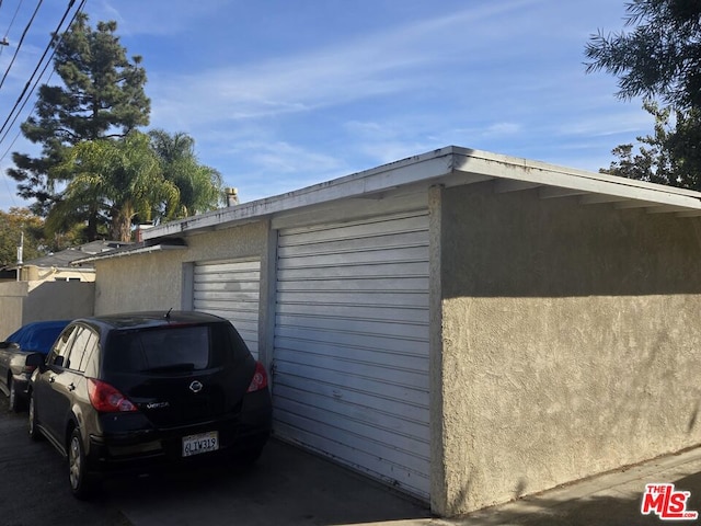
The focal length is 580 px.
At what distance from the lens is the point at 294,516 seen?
15.6 feet

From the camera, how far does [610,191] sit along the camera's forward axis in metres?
5.05

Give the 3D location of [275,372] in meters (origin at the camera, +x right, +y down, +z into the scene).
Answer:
(-0.95, 1.39, 7.34)

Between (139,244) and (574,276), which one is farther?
(139,244)

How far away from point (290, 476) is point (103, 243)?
17.2m

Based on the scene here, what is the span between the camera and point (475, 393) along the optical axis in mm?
4887

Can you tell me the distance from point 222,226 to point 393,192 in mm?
3766

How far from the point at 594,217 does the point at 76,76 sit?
35.3 m

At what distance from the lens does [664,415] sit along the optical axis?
6.41 metres

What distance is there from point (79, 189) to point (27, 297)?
857cm

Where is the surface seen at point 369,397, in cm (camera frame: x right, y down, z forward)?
(19, 133, 571)

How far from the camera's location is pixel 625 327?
6.11 m

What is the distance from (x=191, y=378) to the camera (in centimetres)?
515

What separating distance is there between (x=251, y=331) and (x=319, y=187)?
3.08 metres

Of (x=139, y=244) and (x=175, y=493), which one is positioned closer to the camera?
(x=175, y=493)

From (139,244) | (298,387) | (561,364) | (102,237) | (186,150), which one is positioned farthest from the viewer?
(102,237)

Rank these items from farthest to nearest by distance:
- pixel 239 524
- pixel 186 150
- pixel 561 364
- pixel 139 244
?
1. pixel 186 150
2. pixel 139 244
3. pixel 561 364
4. pixel 239 524

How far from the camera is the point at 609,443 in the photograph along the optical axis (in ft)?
19.2

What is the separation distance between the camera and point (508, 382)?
5.09 meters

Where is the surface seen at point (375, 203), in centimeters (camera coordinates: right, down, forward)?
(25, -59, 575)

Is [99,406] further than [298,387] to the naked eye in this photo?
No

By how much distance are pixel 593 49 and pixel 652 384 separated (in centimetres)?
357

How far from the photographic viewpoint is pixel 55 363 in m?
6.45
